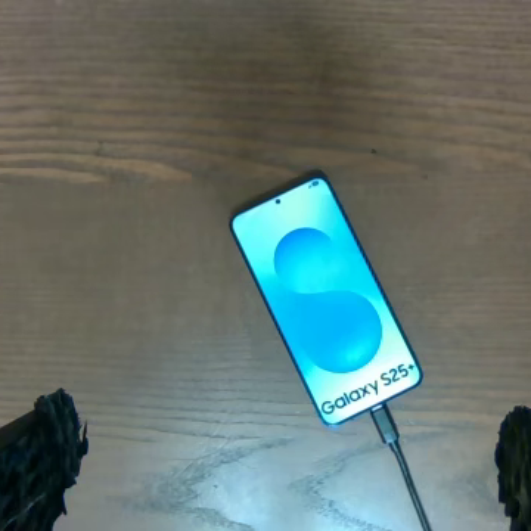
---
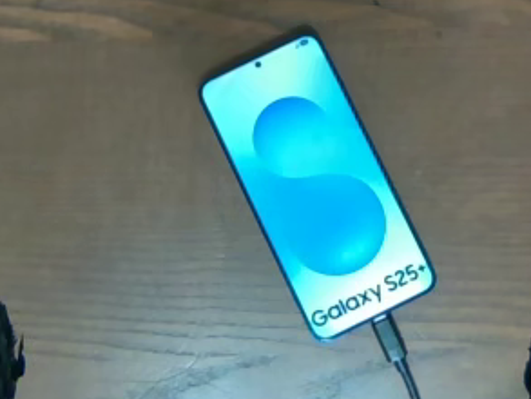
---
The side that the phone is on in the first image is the right.
